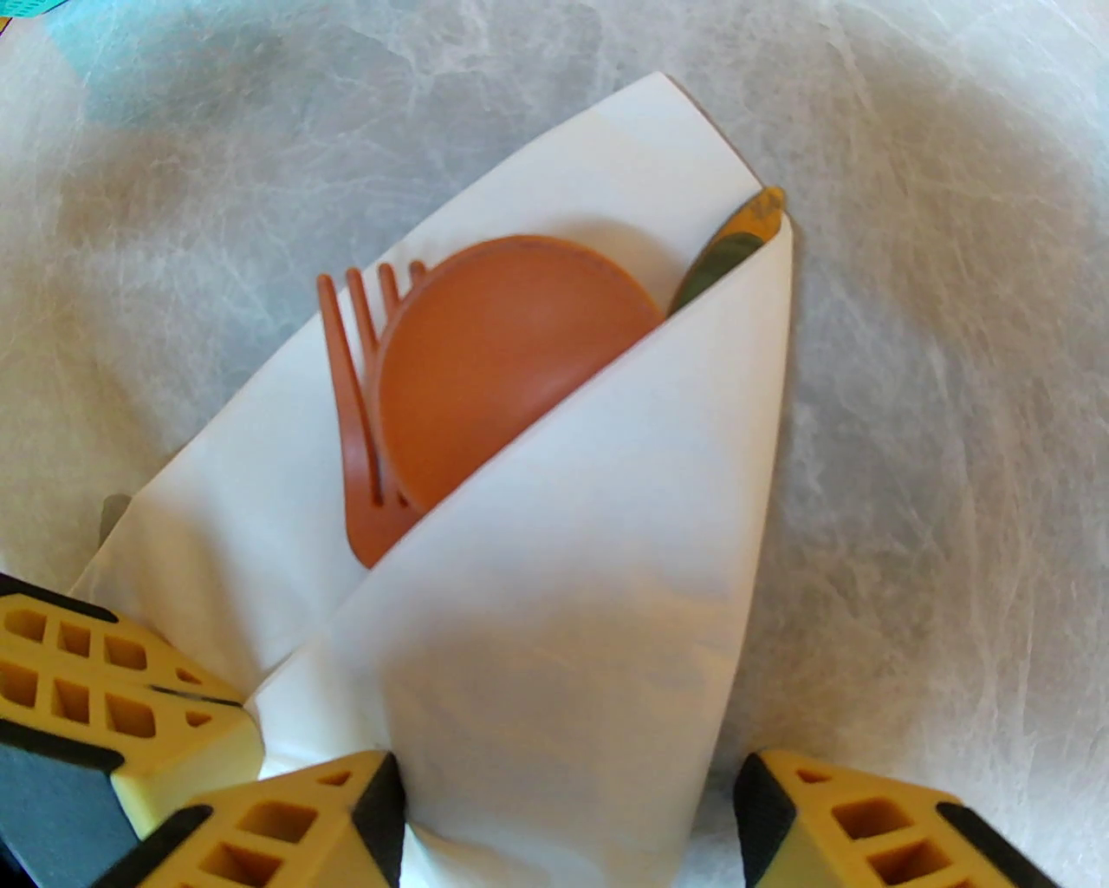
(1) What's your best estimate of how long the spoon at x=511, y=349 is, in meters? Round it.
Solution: around 0.04 meters
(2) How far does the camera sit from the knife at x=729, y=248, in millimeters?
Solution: around 80 millimeters
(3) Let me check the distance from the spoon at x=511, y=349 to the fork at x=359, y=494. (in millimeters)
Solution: around 34 millimeters
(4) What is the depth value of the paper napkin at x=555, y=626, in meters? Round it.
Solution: around 0.08 meters
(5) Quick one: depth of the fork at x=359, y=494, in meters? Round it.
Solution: around 0.09 meters
